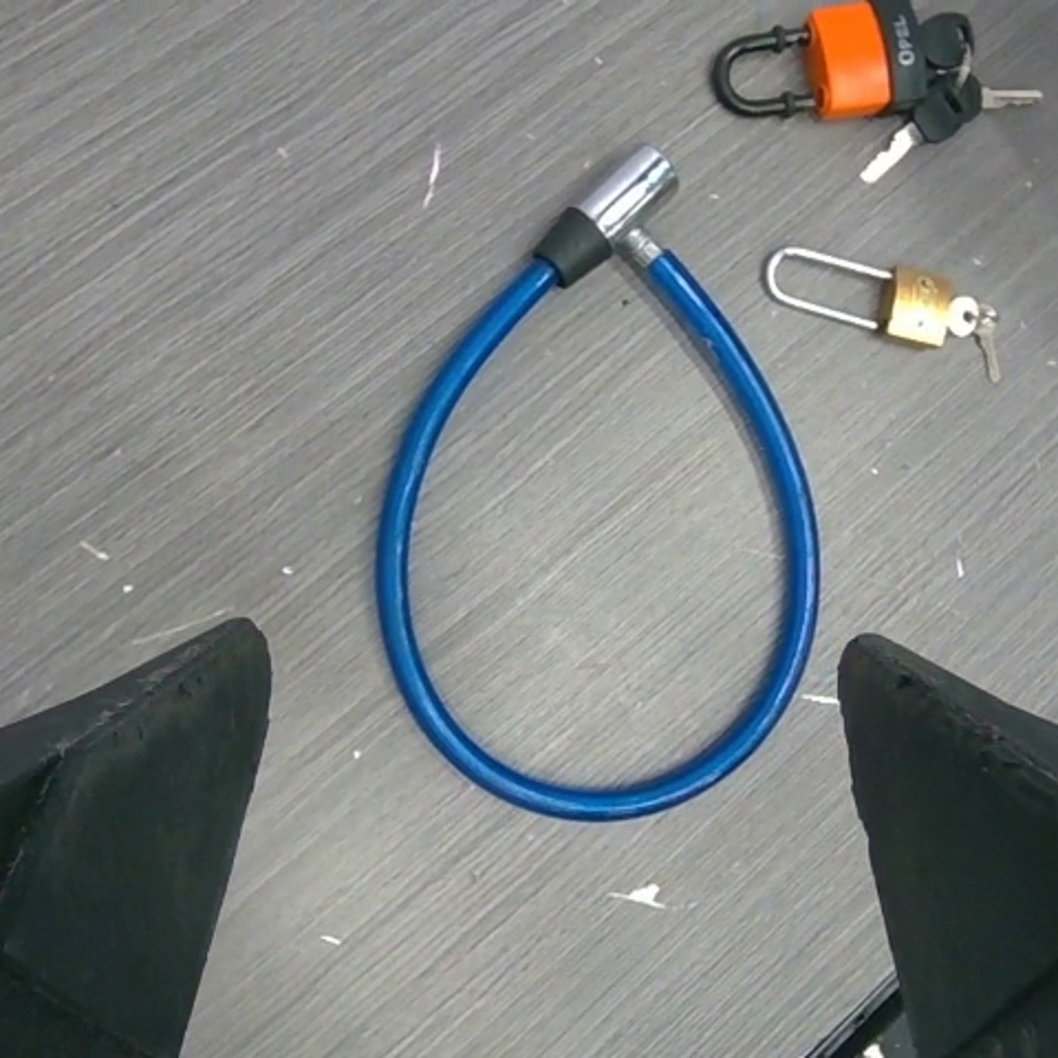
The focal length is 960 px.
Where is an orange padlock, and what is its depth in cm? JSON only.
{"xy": [865, 67], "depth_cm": 37.9}
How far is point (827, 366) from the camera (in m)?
0.397
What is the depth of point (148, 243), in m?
0.344
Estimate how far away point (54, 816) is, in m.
0.086
